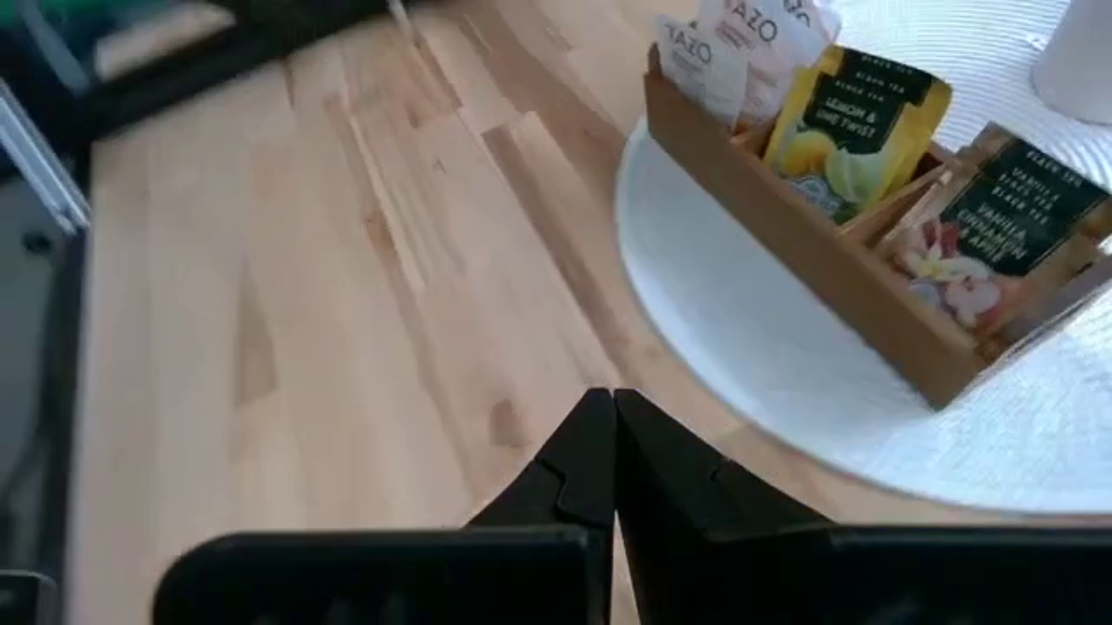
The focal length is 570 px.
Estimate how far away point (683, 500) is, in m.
0.06
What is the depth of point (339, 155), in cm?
44.1
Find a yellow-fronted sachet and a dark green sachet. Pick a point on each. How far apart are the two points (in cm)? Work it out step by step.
Yellow-fronted sachet: at (855, 127), depth: about 27.7 cm
Dark green sachet: at (1006, 219), depth: about 23.8 cm
Gap in the image plane: about 6.9 cm
Depth gap = 27.7 - 23.8 = 3.9 cm
Straight-line distance = sqrt(gap in the image plane^2 + depth gap^2) = sqrt(6.9^2 + 3.9^2) = 7.9 cm
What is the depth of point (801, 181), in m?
0.30
